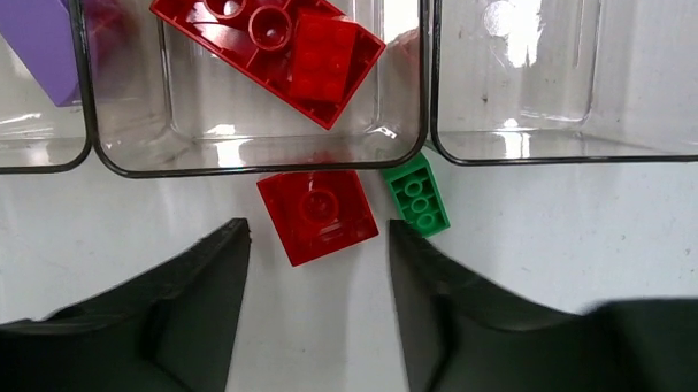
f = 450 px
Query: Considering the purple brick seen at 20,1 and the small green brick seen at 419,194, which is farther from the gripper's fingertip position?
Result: The purple brick.
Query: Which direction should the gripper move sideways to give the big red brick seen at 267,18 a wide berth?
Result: Right.
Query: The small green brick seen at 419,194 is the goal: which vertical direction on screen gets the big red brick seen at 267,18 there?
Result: Down.
